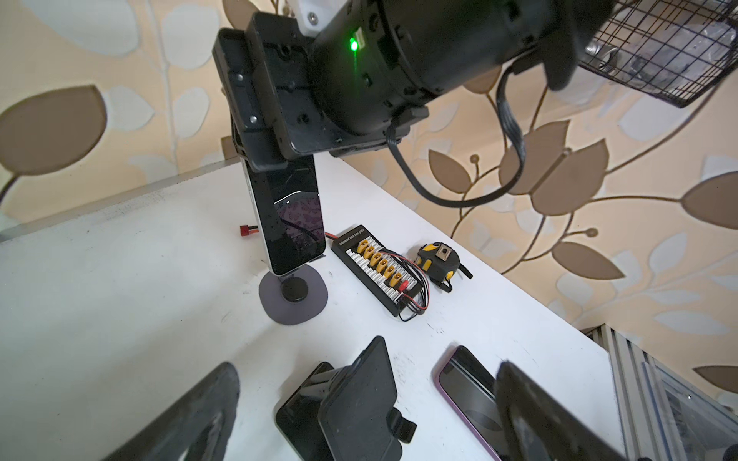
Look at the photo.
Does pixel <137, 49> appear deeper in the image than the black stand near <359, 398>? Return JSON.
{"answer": true}
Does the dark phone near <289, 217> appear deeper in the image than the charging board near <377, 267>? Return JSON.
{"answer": false}
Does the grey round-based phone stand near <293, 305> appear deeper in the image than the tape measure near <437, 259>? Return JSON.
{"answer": false}
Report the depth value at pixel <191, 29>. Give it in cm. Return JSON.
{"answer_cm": 33.3}
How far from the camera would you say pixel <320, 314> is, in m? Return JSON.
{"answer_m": 0.327}
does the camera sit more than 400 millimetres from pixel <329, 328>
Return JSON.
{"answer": false}
